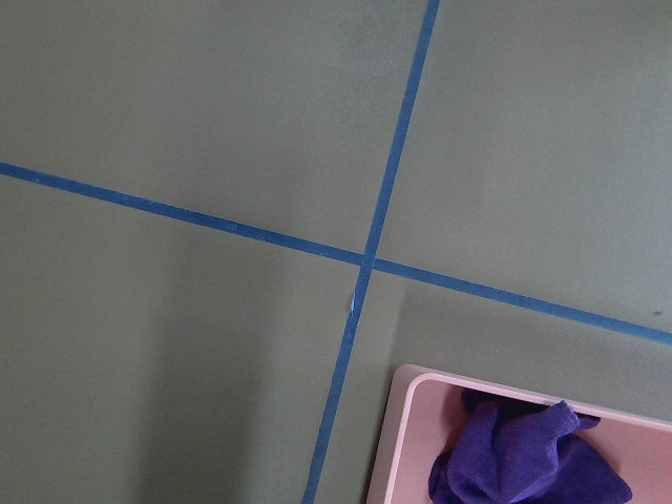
1. In the actual world, the point at (441, 216) is how far from the point at (399, 77)? [m]
0.129 meters
2. Give the depth of the point at (441, 216) relative to the camera. [m]
0.423 meters
3. Distance of the point at (154, 231) relative to the point at (97, 309)? [m]
0.080 meters
4. In this picture, how far from the camera is the point at (222, 374)? [m]
0.405 meters
5. Distance of the point at (405, 382) from the lens? [m]
0.348 meters
